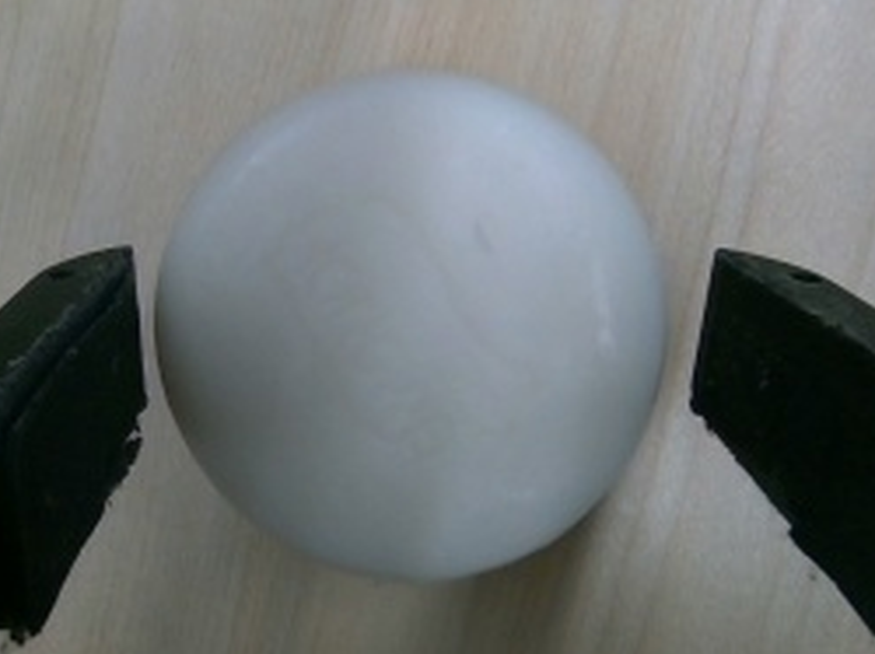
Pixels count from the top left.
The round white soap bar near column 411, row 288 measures 2.3in across.
